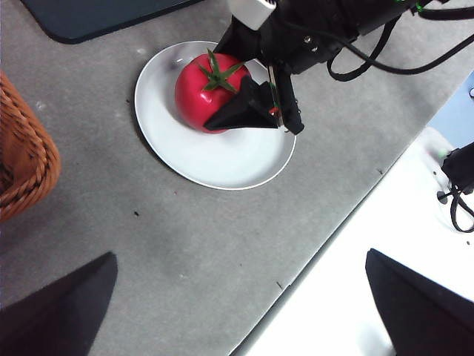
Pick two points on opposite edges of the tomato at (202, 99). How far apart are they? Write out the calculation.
Real span ≈ 7.8 cm
Edge pixels: (191, 126), (223, 54)
Span in pixels = √((223 - 191)² + (126 - 54)²) = 79 px
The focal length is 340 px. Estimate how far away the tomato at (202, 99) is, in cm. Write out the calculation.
Depth = focal length · real span / span in pixels = 340 · 7.8 / 79 = 33.6 cm
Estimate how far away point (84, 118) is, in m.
0.331
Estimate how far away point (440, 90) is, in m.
0.583
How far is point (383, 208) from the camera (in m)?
0.436
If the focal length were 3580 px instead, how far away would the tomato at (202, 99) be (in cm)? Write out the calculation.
Depth = focal length · real span / span in pixels = 3580 · 7.8 / 79 = 353.5 cm
